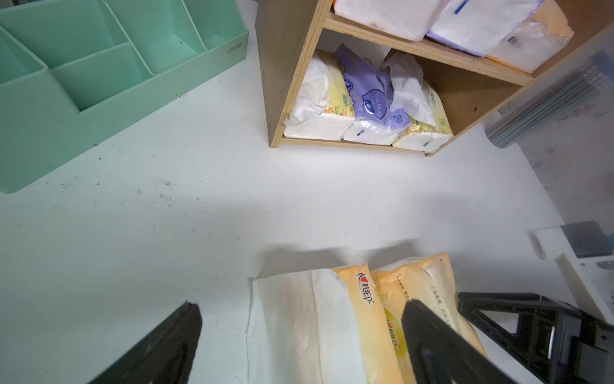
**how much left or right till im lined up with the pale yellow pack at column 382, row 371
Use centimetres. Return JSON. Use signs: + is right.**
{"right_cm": 6.2}

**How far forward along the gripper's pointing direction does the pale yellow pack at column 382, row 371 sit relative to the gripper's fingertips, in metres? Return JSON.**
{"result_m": 0.027}

